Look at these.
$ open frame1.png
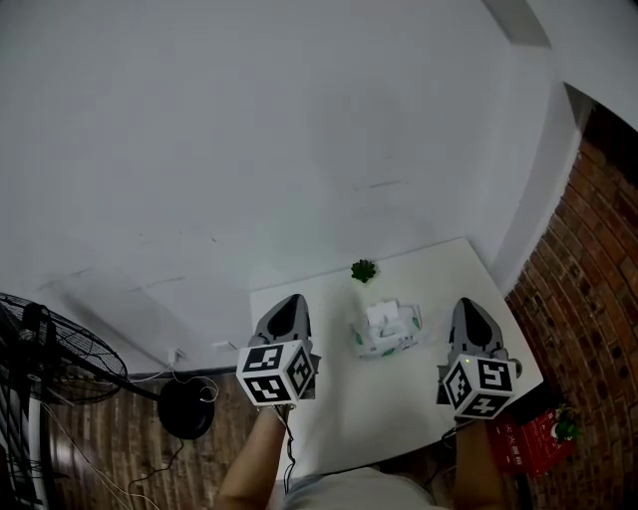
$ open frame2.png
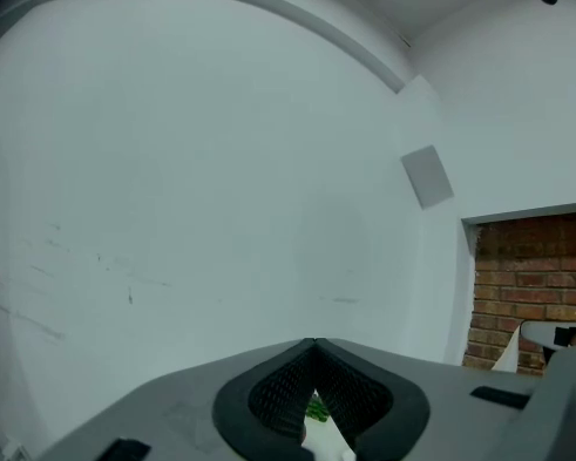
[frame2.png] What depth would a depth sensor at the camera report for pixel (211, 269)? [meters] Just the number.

0.308

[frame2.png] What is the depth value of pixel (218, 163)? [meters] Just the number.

0.344

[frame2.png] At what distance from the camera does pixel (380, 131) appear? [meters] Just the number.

0.587

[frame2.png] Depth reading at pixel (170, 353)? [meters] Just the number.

0.247

